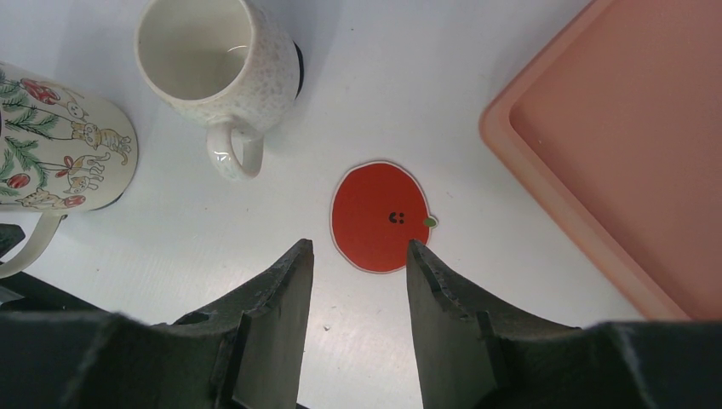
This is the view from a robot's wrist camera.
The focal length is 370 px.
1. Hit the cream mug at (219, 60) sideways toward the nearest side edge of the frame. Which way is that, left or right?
left
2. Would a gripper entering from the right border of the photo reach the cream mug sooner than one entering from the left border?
no
